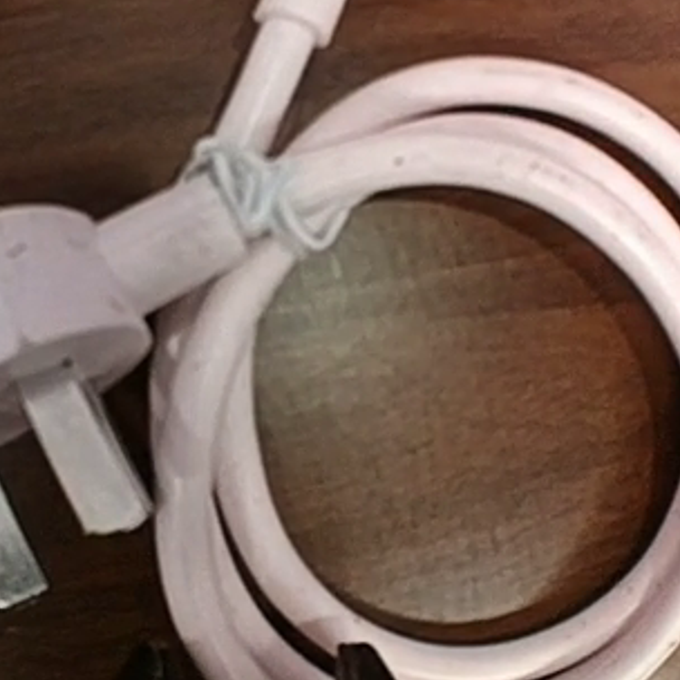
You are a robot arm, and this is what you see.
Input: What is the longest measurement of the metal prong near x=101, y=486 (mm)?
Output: Approx. 18 mm.
